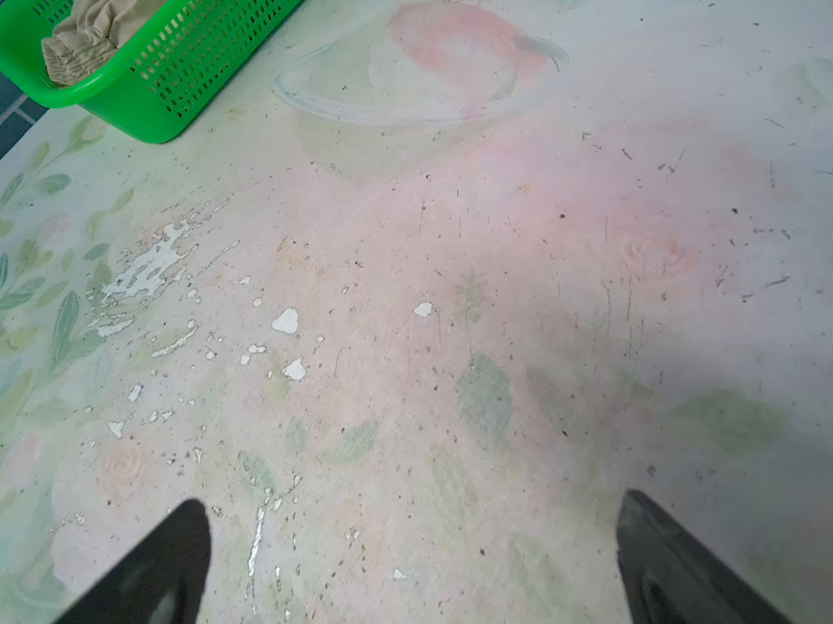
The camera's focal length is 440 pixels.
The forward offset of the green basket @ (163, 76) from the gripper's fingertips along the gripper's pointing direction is 37 cm.
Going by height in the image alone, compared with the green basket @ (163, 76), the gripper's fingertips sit lower.
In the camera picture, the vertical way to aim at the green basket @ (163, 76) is up.
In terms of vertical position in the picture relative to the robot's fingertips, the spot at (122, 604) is further down.
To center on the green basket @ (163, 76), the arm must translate left.
